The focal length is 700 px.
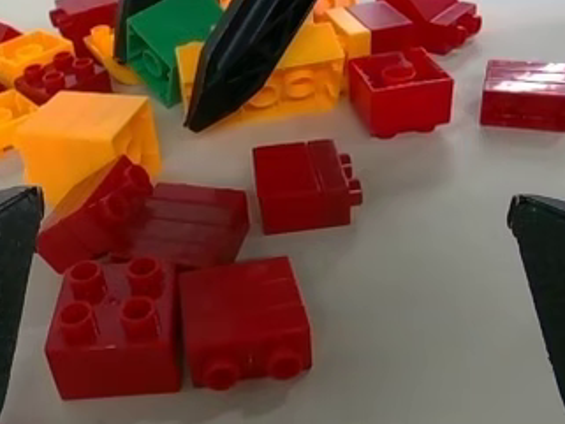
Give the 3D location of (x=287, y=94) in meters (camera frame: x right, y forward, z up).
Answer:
(0.002, 0.287, 0.049)

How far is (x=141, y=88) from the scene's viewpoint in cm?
30.3

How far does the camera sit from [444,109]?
271 mm

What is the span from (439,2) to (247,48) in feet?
0.39

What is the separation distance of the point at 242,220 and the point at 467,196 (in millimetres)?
81

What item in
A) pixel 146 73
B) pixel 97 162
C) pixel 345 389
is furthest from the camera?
pixel 146 73

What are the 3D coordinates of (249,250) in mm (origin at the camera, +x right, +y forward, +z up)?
(-11, 228, -12)

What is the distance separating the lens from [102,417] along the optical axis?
17.8cm

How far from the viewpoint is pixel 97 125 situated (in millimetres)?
232

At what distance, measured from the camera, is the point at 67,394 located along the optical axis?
179mm

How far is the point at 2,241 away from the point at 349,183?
161 millimetres

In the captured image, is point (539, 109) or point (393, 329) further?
point (539, 109)

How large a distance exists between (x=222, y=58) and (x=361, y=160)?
6.5cm

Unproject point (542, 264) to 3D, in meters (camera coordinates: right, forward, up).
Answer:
(0.036, 0.099, -0.007)

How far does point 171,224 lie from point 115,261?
2.1 centimetres

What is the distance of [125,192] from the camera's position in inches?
8.56

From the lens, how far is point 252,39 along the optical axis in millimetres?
245

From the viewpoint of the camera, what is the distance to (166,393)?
0.600 feet

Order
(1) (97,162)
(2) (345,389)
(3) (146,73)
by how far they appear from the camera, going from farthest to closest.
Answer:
(3) (146,73)
(1) (97,162)
(2) (345,389)

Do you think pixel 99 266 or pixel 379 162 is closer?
pixel 99 266

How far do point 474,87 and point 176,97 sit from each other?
0.423ft

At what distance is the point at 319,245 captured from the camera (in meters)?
0.23
